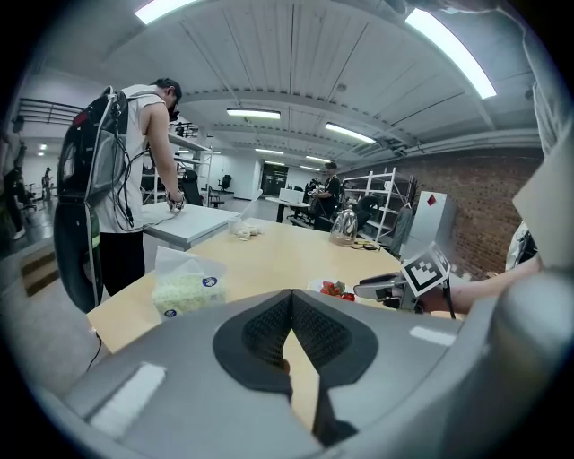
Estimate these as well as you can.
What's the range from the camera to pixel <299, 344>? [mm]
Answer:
200 mm
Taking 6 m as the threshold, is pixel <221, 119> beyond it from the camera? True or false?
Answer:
False
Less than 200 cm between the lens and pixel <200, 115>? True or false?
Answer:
False
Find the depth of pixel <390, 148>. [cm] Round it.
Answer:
265 cm
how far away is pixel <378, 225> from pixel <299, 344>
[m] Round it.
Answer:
3.39 m
